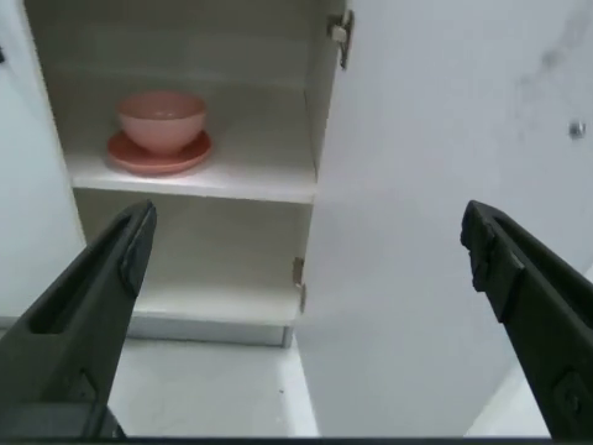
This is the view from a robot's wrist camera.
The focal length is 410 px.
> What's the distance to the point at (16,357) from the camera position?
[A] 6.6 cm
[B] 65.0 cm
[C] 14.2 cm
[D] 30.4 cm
A
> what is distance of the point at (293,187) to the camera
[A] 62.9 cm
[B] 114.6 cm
A
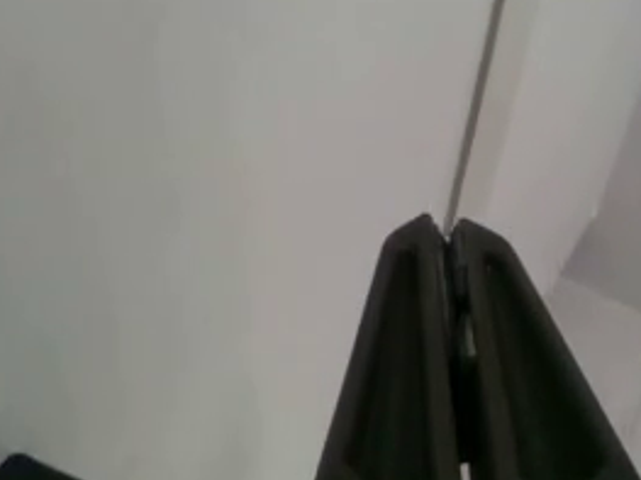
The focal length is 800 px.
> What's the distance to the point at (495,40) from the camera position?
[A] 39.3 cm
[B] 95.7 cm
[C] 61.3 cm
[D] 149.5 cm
A
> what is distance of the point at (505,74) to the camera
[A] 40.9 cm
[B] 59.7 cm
A
